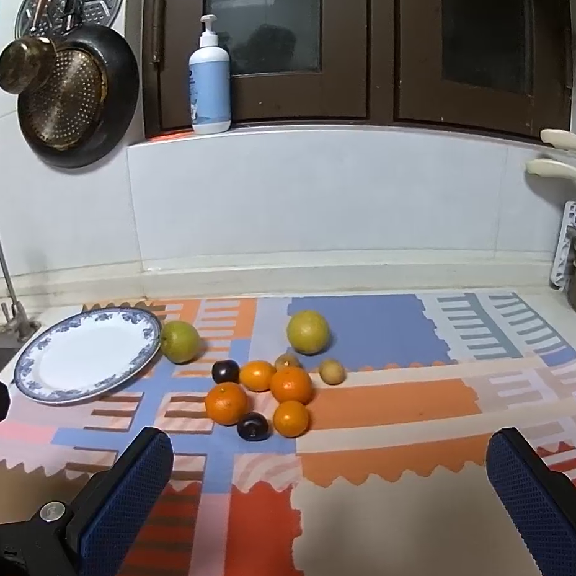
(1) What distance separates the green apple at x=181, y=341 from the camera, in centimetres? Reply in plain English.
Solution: It's roughly 40.4cm from the lens.
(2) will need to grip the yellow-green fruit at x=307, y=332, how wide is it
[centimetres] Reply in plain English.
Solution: Just about 5.1cm.
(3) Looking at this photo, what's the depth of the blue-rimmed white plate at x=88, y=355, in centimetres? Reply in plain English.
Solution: Approximately 42.4cm.
